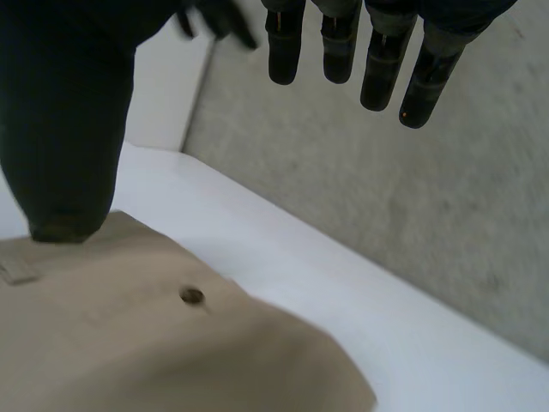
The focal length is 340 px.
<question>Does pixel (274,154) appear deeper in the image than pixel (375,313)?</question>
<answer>Yep</answer>
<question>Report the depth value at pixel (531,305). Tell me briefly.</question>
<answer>Maybe 49.3 centimetres.</answer>
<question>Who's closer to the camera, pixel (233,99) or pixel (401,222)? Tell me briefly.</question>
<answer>Pixel (401,222), by the look of it.</answer>
